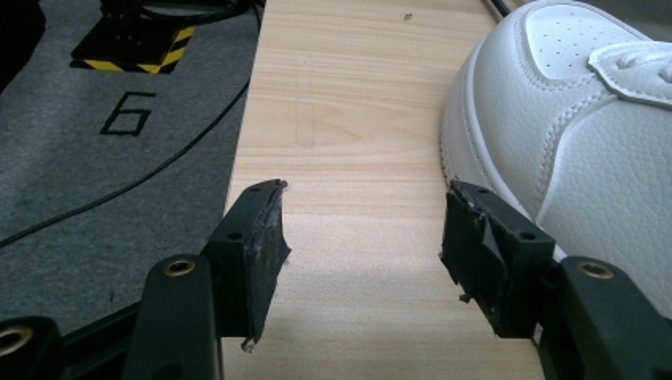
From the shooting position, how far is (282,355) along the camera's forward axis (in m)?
0.112

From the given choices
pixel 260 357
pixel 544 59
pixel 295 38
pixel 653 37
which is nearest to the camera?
pixel 260 357

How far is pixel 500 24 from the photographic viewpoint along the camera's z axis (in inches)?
6.68

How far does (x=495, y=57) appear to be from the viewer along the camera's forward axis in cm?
15.4

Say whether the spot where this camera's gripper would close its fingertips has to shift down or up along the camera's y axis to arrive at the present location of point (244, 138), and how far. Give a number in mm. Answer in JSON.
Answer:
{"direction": "up", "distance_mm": 33}

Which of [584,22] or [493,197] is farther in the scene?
[584,22]

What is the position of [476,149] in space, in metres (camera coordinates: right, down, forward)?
(0.059, -0.017, 0.144)

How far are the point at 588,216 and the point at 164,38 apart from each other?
1.560m

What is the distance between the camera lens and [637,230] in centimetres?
9.2

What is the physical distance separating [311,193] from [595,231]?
0.337 feet

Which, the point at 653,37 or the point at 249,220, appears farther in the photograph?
the point at 653,37

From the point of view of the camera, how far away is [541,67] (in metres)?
0.134

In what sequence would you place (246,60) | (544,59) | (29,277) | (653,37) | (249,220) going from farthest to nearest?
1. (246,60)
2. (29,277)
3. (653,37)
4. (544,59)
5. (249,220)

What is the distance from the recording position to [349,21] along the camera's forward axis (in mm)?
258

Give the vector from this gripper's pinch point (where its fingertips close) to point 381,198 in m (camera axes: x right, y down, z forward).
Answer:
(0.011, -0.004, 0.042)

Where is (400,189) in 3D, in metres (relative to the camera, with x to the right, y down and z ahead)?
(0.030, -0.001, 0.161)

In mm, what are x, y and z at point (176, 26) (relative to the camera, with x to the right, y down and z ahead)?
(-655, -676, 1403)

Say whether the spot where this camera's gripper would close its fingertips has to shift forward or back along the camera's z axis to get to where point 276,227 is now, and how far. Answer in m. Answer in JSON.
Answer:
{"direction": "back", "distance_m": 0.022}

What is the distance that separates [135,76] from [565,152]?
1396mm

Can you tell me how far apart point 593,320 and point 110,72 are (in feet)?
4.886

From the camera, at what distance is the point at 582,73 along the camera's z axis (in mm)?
120

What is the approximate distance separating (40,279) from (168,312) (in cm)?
95.7

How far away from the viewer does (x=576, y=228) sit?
0.341 feet

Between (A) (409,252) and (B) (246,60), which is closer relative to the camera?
(A) (409,252)

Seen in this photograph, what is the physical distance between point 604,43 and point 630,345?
5.32 inches

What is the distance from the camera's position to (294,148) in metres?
0.170

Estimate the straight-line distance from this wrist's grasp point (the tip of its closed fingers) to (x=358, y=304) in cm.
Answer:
3.6
